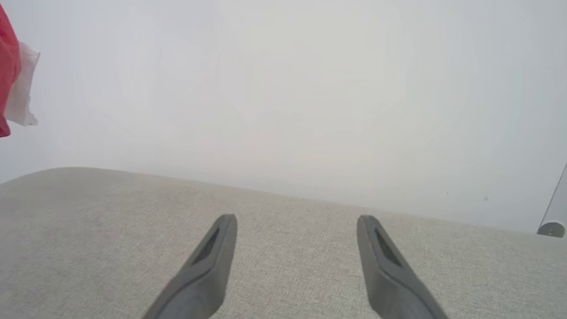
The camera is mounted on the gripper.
Q1. How much farther away does the surface at 217,53 sit than the surface at 41,283? (in cm) Round it.
A1. 30 centimetres.

Q2. Estimate the camera's range to the surface at 20,227. (in cm) Round it.
A2. 38 centimetres.

Q3. Tell me if the surface at 466,241 is farther away than the surface at 442,141. (Y/N)
A3. N.

Q4. Tell me the distance from the viewpoint to the surface at 212,130. (in cm) Round it.
A4. 65 centimetres.

